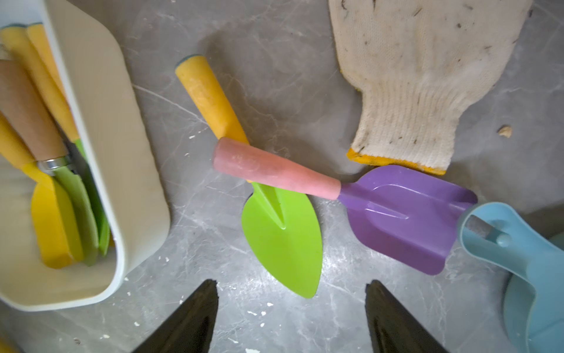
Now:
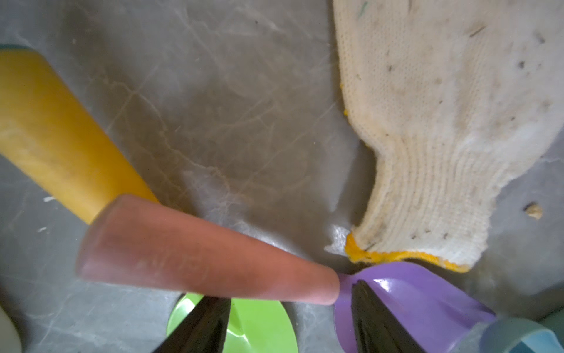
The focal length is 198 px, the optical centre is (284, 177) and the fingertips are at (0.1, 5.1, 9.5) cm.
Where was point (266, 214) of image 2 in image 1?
[299, 141]
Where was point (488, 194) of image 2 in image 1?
[450, 115]
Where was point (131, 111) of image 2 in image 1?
[231, 87]
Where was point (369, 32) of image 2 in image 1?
[351, 26]
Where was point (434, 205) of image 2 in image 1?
[402, 120]
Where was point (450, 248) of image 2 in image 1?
[422, 152]
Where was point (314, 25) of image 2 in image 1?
[322, 29]
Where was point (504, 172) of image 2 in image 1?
[463, 99]
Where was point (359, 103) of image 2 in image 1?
[348, 64]
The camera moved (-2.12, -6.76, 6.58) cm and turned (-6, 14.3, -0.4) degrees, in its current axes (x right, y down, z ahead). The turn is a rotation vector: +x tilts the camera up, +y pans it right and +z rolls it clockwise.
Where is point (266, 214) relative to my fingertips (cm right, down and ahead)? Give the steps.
In image 1: (299, 141)
Lens distortion: small, but non-square pixels can throw off triangulation
Estimated depth ~ 10.9 cm
Right of the camera = (x - centre x) * depth / focal length = (266 - 284) * 10.9 / 198 = -1.0 cm
Down from the camera = (y - centre y) * depth / focal length = (214 - 177) * 10.9 / 198 = 2.0 cm
From the fingertips = (right, down, depth) - fingertips = (-1.0, 2.0, 10.9) - (0.1, 5.1, 9.5) = (-1.1, -3.1, 1.4) cm
Would the fingertips close on that exact spot? no
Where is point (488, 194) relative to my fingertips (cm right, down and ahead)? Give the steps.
In image 1: (450, 115)
Lens distortion: small
Without the rotation = (450, 115) rotated by (6, -14.3, 0.4) degrees = (384, 104)
Shift in x = 384 - 488 = -104 px
Pixels from centre = 384 - 284 = 100 px
Depth = (focal length * move right - pixels from centre * move ahead) / shift = (198 * (-2.12) - 100 * 6.58) / (-104) = (-419.76 - 658) / (-104) = -1077.76 / (-104) = 10.4 cm
Right of the camera = (x - centre x) * depth / focal length = (488 - 284) * 10.4 / 198 = 10.7 cm
Down from the camera = (y - centre y) * depth / focal length = (194 - 177) * 10.4 / 198 = 0.9 cm
From the fingertips = (right, down, depth) - fingertips = (10.7, 0.9, 10.4) - (0.1, 5.1, 9.5) = (10.6, -4.2, 0.9) cm
Would the fingertips close on that exact spot? no
